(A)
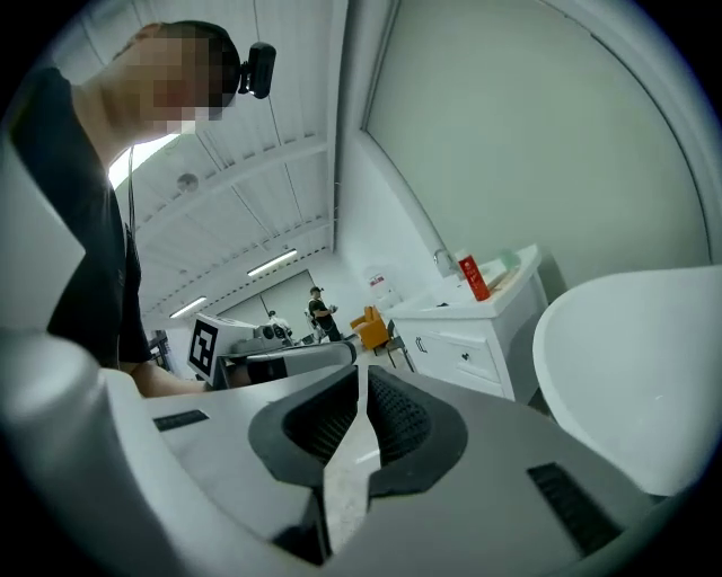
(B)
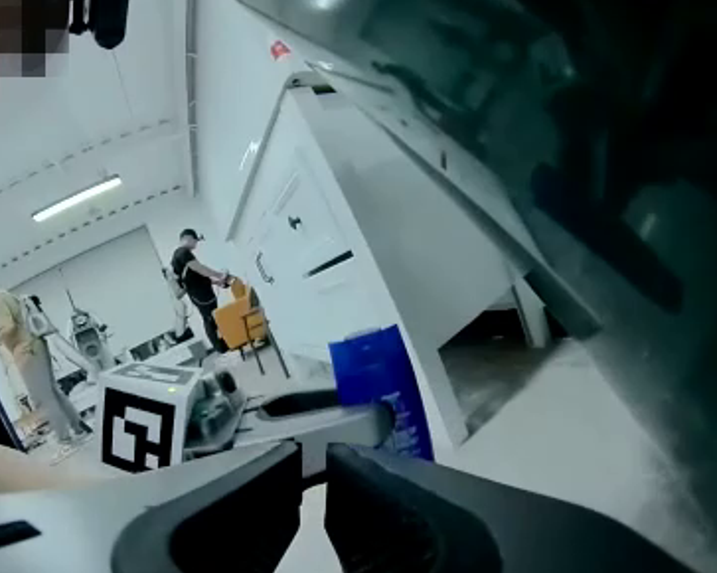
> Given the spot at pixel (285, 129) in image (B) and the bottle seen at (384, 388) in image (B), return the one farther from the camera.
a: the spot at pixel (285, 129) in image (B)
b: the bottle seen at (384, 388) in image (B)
a
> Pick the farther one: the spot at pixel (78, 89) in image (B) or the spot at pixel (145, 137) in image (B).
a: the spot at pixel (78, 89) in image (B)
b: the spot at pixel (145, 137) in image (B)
b
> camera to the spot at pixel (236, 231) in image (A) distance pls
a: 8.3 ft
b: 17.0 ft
a
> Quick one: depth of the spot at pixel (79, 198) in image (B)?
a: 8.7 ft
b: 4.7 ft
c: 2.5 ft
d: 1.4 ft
a
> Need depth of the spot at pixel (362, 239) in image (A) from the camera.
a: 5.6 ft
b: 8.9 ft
b
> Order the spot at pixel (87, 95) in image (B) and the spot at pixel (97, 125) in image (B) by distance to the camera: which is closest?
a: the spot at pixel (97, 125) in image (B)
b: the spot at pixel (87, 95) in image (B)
b
